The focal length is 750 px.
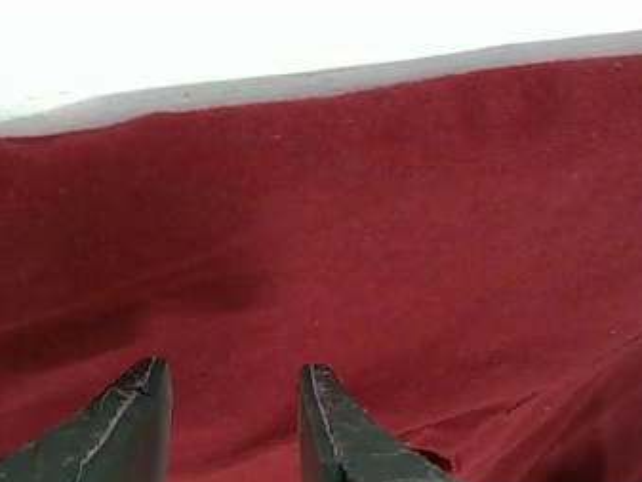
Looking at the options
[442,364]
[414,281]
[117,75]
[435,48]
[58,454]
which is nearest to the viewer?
[58,454]

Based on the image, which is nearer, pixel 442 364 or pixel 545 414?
pixel 442 364

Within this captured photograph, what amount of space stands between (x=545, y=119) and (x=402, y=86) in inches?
1.32

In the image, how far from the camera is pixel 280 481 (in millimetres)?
203

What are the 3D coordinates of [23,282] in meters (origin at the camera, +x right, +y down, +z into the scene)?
(-0.054, 0.008, 0.132)

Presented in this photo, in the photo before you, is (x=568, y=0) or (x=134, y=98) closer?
(x=134, y=98)

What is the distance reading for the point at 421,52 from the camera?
152mm

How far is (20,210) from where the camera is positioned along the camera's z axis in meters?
0.125

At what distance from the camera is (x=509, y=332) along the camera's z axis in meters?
0.197

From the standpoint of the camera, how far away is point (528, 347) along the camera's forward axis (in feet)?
0.663

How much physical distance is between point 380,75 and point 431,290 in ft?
0.177

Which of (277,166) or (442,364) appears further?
(442,364)

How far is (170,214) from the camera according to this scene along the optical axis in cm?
13.6

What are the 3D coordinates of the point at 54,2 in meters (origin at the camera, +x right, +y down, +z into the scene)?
(-0.041, -0.037, 0.115)

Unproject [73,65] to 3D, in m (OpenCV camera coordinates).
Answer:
(-0.041, -0.029, 0.122)

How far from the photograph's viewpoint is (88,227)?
0.131 m

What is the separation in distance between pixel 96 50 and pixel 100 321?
5.4cm

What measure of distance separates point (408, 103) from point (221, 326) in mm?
60

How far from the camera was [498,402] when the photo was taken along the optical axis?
0.693ft

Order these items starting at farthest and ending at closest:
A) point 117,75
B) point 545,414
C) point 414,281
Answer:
point 545,414, point 414,281, point 117,75

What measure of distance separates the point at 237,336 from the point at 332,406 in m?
0.054

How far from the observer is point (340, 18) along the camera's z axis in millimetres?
140

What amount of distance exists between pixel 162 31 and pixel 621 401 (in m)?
0.195
